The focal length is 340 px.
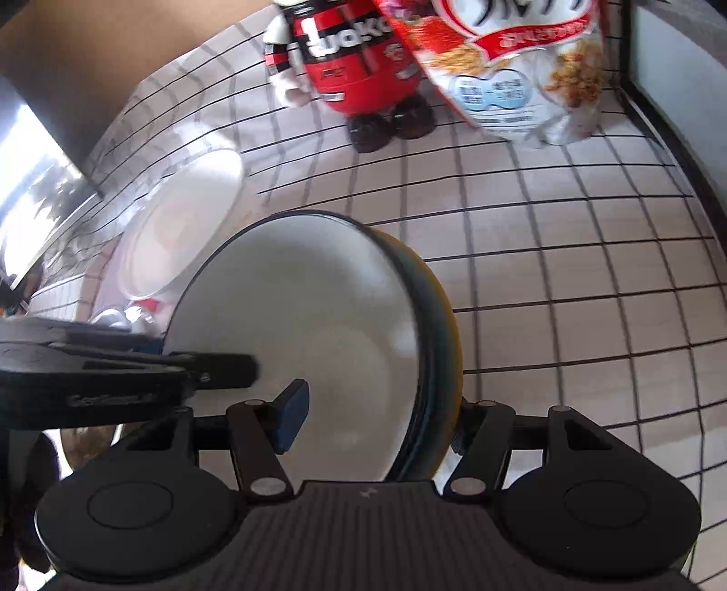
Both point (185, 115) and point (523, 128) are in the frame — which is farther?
point (185, 115)

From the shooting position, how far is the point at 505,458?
6.5 centimetres

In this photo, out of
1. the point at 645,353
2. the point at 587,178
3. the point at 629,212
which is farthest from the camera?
the point at 587,178

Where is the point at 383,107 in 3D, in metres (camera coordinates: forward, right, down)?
(0.252, 0.012, -0.170)

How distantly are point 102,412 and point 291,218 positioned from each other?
10.7 centimetres

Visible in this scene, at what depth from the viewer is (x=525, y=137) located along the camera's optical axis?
0.745ft

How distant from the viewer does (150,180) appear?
0.402 metres

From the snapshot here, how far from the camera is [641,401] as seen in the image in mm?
141

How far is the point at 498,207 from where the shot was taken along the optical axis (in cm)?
22.8

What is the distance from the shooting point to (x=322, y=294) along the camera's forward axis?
0.522 feet

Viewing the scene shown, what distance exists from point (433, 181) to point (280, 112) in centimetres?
20.3

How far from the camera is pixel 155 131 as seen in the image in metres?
0.350

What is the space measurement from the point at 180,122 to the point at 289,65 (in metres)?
0.209

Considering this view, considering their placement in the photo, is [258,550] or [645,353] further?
[645,353]

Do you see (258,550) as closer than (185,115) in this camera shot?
Yes

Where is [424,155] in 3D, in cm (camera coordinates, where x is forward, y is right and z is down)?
(27.7, 4.9, -13.4)

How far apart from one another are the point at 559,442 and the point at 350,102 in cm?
27.6

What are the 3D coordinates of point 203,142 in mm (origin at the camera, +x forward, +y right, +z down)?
(346, -203, -203)

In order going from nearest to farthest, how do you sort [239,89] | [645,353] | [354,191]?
[645,353]
[354,191]
[239,89]

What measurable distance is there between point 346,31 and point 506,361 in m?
0.250

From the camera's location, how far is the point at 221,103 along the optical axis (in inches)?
12.75

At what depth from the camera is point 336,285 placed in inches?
6.05

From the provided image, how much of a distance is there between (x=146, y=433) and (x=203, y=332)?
0.094 metres
